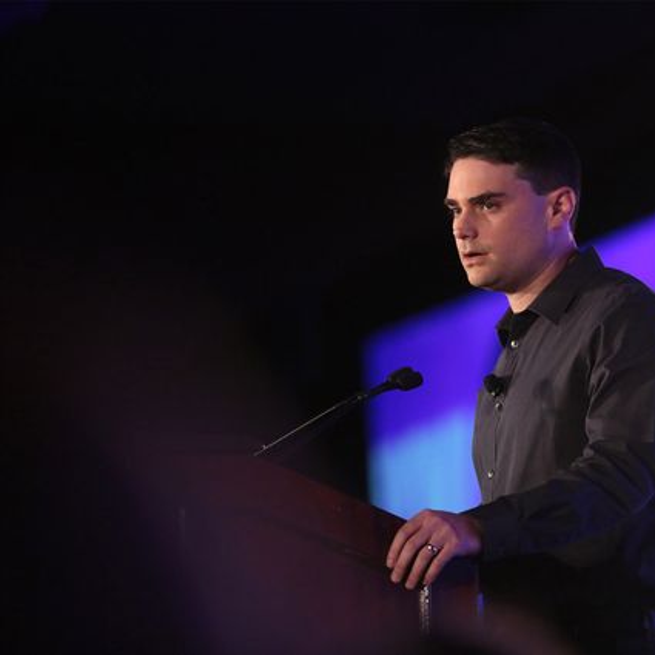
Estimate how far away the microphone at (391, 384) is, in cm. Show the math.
Edges: (254, 452), (423, 376)
Physical span parallel to the image plane ≈ 24.2 cm
Span in pixels = sqrt((423 - 254)^2 + (452 - 376)^2) = 185 px
Focal length ≈ 4860 px
Distance from the camera = focal length * physical span / span in pixels = 4860 * 24.2 / 185 = 635.7 cm
